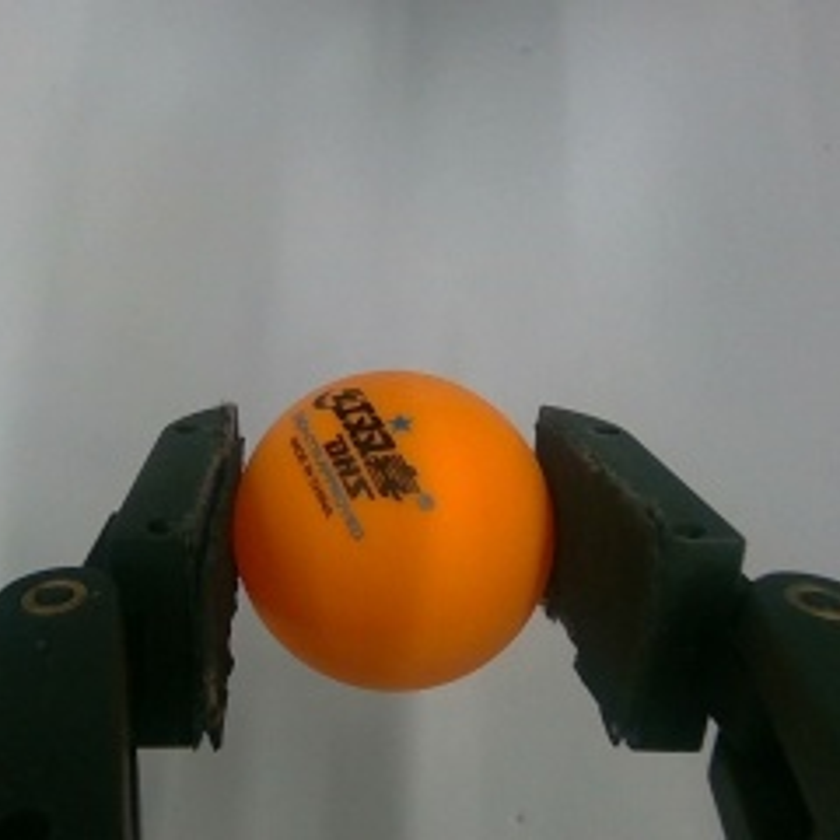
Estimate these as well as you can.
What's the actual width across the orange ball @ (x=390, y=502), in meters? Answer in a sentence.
The width across the orange ball @ (x=390, y=502) works out to 0.034 m.
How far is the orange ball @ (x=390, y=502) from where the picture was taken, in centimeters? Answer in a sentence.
The camera sees the orange ball @ (x=390, y=502) at a depth of 7.5 cm.
